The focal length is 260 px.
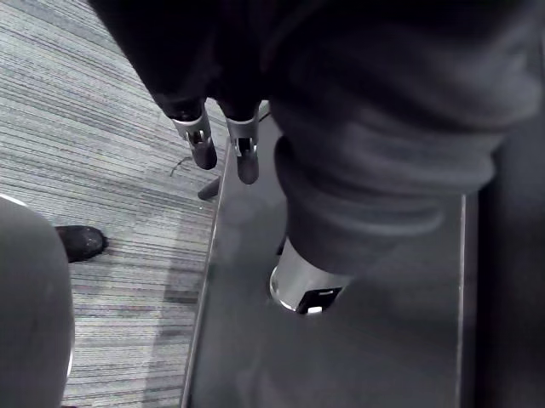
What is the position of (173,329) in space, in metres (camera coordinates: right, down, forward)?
(-0.241, 0.265, 0.594)

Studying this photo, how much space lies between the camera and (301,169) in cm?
7.5

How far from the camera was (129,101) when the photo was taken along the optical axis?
59.6 centimetres

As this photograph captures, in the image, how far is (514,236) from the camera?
0.366ft

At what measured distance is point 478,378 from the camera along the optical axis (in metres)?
0.114

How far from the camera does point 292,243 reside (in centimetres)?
10.2

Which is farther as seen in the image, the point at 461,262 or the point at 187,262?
the point at 187,262

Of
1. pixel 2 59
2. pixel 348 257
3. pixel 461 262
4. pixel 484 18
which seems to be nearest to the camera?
pixel 484 18

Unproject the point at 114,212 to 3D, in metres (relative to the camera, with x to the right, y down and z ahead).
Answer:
(-0.348, -0.002, 0.551)

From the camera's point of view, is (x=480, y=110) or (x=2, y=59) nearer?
(x=480, y=110)

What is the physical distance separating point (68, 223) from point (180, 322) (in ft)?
1.027

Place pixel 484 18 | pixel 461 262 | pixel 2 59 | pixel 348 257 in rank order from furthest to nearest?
pixel 2 59, pixel 461 262, pixel 348 257, pixel 484 18

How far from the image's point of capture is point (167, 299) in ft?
1.942

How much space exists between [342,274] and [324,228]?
3.0cm

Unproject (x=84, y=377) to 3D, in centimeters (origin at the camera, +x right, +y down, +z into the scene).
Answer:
(-37.5, 31.8, 50.1)

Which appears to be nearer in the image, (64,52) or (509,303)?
(509,303)

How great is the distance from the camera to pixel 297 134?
0.068 m

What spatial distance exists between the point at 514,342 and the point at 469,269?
0.033m

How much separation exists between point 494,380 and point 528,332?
26 millimetres

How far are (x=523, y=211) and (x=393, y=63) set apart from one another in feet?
0.349

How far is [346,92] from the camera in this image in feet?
0.184

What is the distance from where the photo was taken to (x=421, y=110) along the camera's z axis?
0.178 ft

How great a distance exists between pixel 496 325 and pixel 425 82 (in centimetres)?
11.6
